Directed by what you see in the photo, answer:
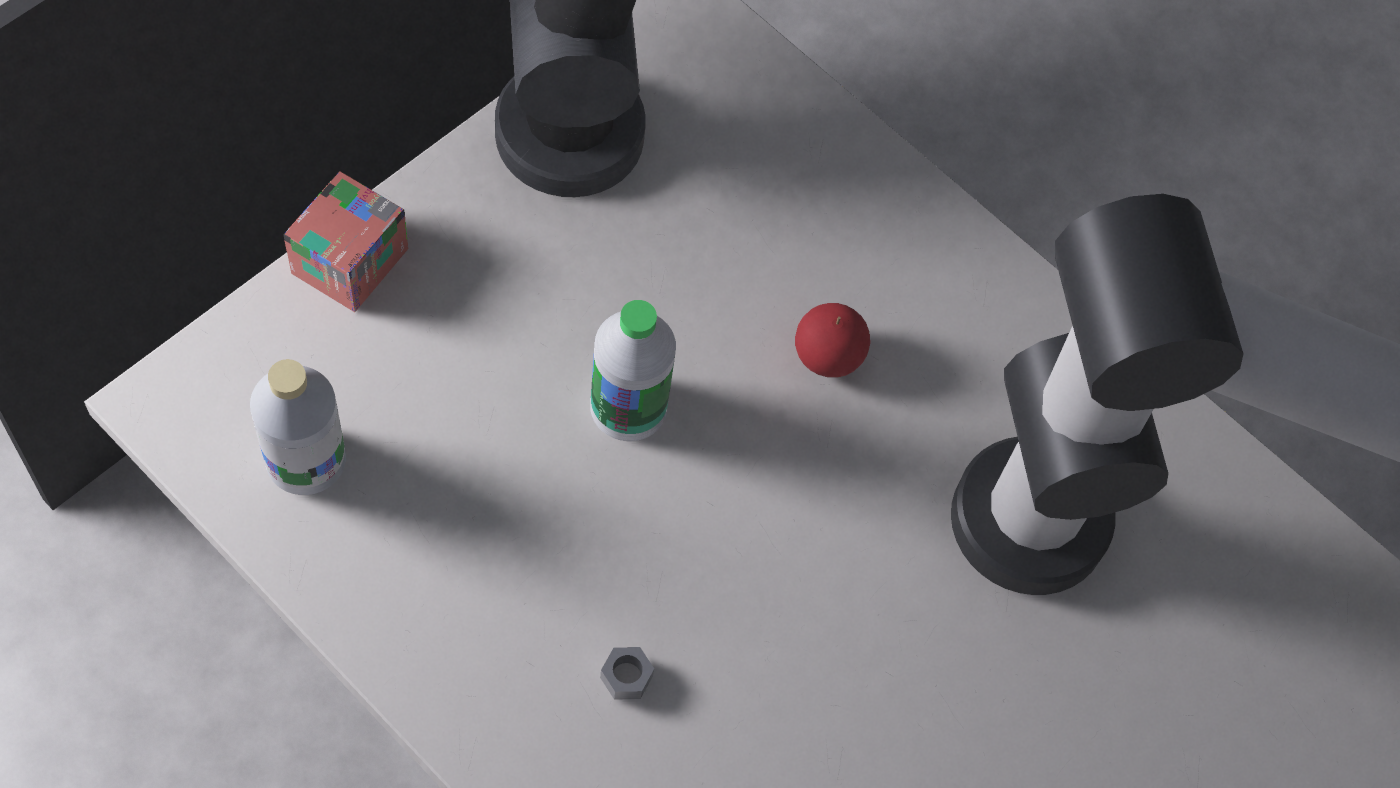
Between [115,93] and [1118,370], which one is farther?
[115,93]

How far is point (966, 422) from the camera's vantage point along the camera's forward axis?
70.51 inches

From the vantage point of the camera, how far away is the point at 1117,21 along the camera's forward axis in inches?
112.18

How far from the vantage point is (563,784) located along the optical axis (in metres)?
1.610

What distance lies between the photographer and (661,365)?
165.3cm

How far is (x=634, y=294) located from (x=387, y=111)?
2.043ft

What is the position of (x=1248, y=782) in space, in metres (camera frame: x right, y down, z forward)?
(0.461, 0.327, 1.658)

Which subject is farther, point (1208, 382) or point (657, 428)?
point (657, 428)

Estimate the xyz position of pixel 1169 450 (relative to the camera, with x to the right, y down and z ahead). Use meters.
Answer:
(0.427, 0.051, 1.795)

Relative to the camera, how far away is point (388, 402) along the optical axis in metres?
1.753

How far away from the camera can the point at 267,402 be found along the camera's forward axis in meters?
1.600

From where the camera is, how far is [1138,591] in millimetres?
1729

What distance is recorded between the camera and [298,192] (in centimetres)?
228.7

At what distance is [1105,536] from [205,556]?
45.40 inches

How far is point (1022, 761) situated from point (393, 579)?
1.812ft

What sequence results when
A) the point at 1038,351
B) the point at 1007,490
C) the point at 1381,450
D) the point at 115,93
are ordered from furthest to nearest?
1. the point at 115,93
2. the point at 1007,490
3. the point at 1038,351
4. the point at 1381,450

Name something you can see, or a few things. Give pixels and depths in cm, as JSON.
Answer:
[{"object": "bottle", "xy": [298, 428], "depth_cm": 160.5}]

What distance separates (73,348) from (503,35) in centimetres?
63.4
